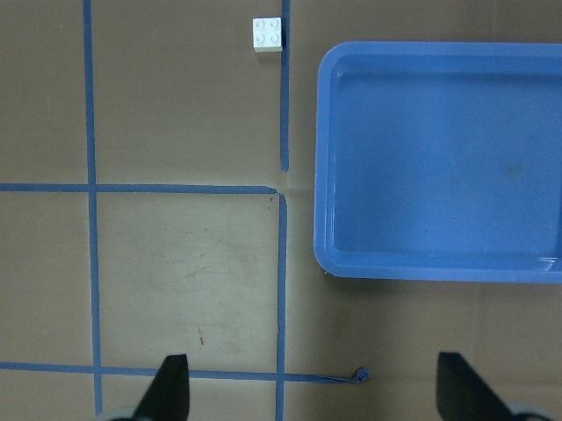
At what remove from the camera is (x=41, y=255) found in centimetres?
52.5

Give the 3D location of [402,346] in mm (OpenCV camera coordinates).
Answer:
(148, 172, 512)

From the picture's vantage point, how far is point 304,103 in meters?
0.490

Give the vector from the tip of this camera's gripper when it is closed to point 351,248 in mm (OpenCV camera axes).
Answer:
(71, -10, 341)

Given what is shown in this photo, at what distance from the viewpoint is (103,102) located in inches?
19.80

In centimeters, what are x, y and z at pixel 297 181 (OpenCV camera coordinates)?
(1.5, -3.4, 49.9)

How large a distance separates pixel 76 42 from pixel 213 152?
21.5 cm

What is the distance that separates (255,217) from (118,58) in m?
0.257

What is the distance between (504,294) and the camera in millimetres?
499

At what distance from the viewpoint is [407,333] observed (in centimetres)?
51.0

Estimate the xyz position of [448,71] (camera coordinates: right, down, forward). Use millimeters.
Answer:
(191, -162, 475)

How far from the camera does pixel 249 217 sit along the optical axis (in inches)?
19.96

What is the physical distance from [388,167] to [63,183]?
407mm

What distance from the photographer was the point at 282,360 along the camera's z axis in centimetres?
52.2

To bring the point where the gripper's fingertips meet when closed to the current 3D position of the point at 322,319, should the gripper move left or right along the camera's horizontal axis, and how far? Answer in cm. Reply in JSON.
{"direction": "right", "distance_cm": 3.6}

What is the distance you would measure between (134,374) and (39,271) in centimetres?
18.2

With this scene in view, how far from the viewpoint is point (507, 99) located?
475 millimetres

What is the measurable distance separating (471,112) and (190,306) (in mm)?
419

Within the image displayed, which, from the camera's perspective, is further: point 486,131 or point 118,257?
point 118,257

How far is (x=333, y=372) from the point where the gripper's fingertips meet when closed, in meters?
0.393

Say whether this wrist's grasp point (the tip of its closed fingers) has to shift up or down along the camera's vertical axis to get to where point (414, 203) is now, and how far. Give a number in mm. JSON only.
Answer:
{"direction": "up", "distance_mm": 67}

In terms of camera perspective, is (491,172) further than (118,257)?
No

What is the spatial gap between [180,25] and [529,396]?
632 mm

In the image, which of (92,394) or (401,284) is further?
(92,394)

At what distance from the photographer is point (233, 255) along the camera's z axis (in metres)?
0.513
